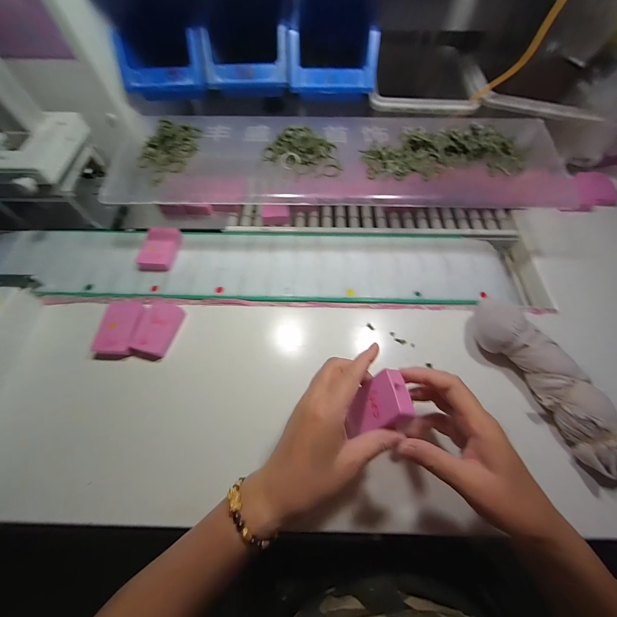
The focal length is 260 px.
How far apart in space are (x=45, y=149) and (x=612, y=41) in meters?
0.790

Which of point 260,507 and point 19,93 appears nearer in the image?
point 260,507

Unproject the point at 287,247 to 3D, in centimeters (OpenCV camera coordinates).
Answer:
(-3.3, -9.5, 40.9)

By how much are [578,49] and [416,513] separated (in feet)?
2.181

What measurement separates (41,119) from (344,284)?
19.54 inches

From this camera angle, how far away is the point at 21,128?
36.3cm

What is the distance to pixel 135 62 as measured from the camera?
0.394 meters

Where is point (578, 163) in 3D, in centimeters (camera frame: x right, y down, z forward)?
(49.2, -26.3, 47.5)

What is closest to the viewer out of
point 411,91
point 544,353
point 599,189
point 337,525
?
point 337,525

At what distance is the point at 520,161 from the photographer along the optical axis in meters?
0.359

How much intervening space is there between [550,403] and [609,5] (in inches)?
20.56

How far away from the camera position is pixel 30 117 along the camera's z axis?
1.212ft

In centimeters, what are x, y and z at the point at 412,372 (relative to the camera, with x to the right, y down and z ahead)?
(9.7, 6.0, 24.4)

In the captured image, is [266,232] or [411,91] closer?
[266,232]

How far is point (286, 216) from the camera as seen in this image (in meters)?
0.428

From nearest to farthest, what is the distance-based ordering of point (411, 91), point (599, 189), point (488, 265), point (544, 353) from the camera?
point (544, 353)
point (488, 265)
point (599, 189)
point (411, 91)

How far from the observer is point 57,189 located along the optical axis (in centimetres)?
37.3

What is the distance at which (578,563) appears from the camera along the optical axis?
186 mm

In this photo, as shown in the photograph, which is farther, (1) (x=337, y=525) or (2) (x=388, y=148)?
(2) (x=388, y=148)

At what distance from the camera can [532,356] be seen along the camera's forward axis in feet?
0.968

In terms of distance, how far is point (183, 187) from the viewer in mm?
347

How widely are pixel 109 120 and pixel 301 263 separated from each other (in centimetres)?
38.9

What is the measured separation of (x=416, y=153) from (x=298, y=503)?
0.415 meters
